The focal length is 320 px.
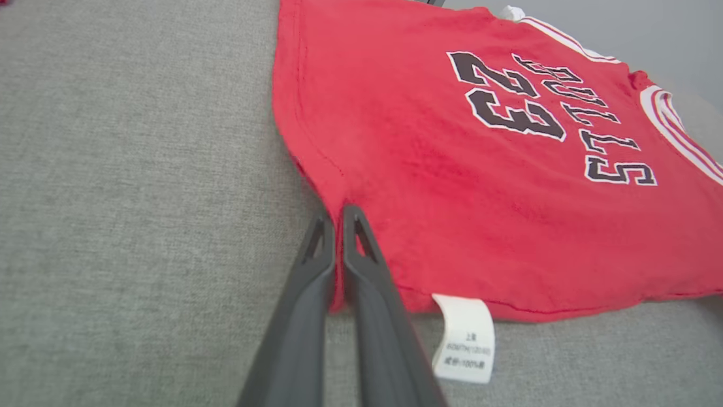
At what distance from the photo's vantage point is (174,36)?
19.7 cm

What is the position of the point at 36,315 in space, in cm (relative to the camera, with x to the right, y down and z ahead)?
(-11.8, 4.1, 10.7)

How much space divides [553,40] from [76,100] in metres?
0.440

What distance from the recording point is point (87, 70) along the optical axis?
16.4 cm

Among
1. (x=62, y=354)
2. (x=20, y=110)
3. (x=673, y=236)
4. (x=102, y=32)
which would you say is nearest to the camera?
(x=62, y=354)

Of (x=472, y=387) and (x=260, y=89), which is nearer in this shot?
(x=472, y=387)

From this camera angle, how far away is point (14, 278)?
110 mm

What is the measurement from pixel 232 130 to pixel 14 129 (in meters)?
0.100

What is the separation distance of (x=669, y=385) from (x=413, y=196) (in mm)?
173

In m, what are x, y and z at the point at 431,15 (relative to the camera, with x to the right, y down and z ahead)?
(0.068, -0.184, 0.308)

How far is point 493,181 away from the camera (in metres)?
0.197

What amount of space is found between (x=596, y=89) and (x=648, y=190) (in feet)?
0.427

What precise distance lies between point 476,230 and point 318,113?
0.113 m

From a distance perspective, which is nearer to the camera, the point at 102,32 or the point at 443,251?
the point at 443,251

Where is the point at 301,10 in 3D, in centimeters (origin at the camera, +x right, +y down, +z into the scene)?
(-4.8, -15.5, 24.8)

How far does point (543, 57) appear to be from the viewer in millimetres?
330

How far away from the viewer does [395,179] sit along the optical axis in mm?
181

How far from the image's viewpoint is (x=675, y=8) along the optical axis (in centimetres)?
66.4

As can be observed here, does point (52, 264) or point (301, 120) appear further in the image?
point (301, 120)

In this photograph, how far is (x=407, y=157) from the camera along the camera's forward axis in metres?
0.192

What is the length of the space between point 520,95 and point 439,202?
0.511 ft

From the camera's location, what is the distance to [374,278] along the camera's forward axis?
7.7cm

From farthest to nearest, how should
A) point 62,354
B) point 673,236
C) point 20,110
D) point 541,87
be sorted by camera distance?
point 541,87
point 673,236
point 20,110
point 62,354
